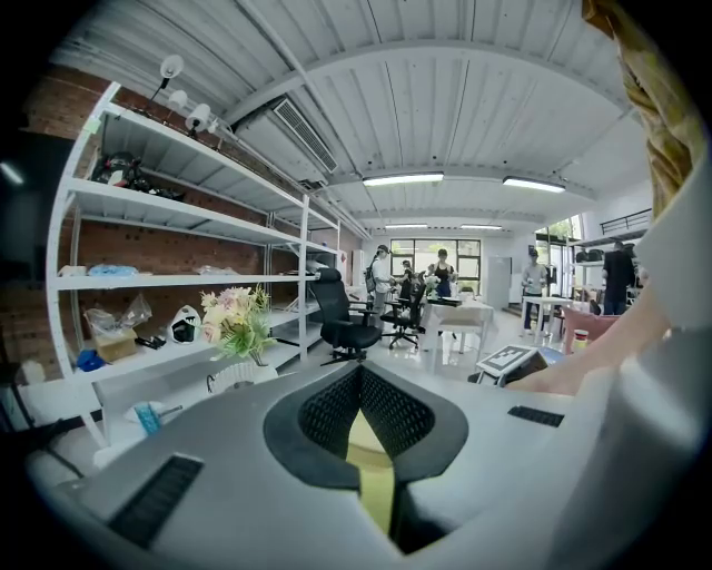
Determine whether the spot at x=447, y=158 or the spot at x=369, y=239 is closer to the camera.
Answer:
spot at x=447, y=158
is the camera less than 0.86 metres away from the spot at x=322, y=133
Answer:
nope
What's the distance between the spot at x=447, y=158 and the spot at x=369, y=239 in metres? Just the number.
Answer:
3.76
How far do you reckon the spot at x=223, y=202 is from the spot at x=322, y=133 in metres? Just the number.
Answer:
1.58
